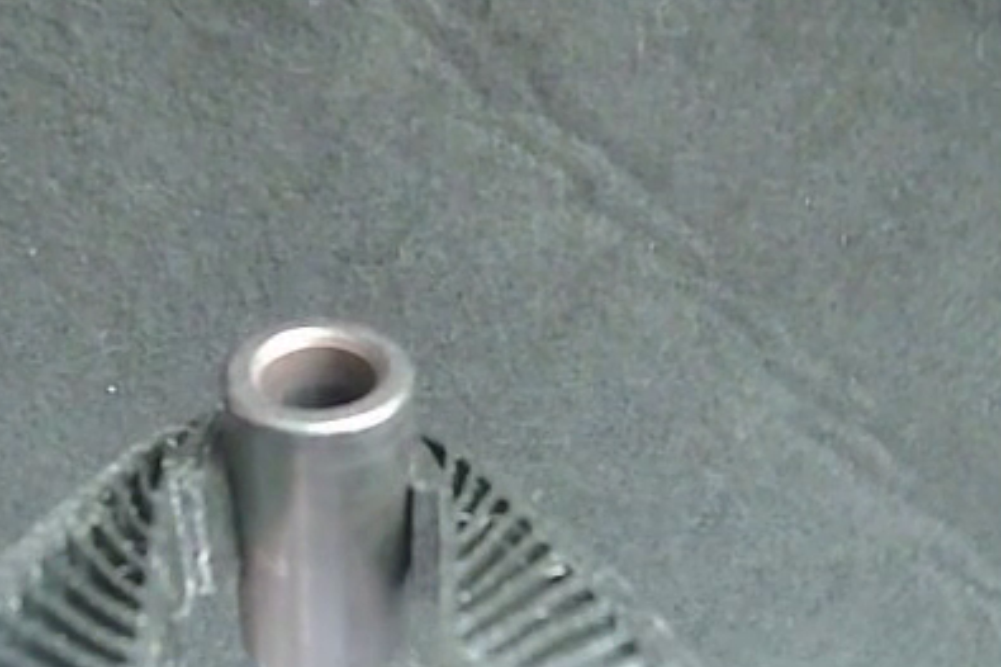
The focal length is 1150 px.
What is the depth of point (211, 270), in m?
0.215
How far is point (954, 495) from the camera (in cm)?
24.8
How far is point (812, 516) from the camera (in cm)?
24.2
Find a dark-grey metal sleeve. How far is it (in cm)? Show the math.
Position in the image: (320, 533)
Edge pixels: (234, 508), (414, 508)
Size in the image = 414 − 234 = 180 px
Real size ≈ 1.9 cm
Distance = focal length × real size ÷ size in the image = 1150 × 1.9 ÷ 180 = 12.1 cm
